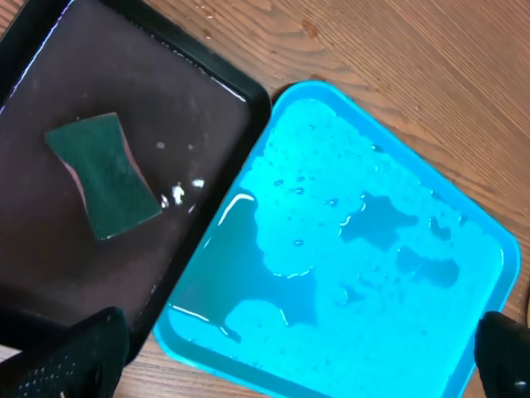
I need the approach-axis distance from the fingertips to the green sponge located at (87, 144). [inches] No need to be exact.
=> 7 in
I need the approach-axis distance from the fingertips to the narrow black tray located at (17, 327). [inches] No need to be exact.
=> 5 in
Before approaching the narrow black tray, how far must I move horizontally and vertically to be lined up, in inches? No need to be exact.
=> 9 in left / 5 in down
Should the hand be moved left or right to match up with the green sponge?
=> left
